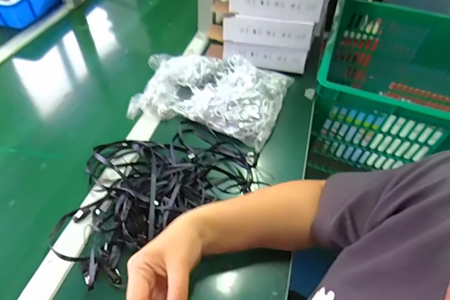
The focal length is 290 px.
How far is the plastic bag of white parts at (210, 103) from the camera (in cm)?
61.9
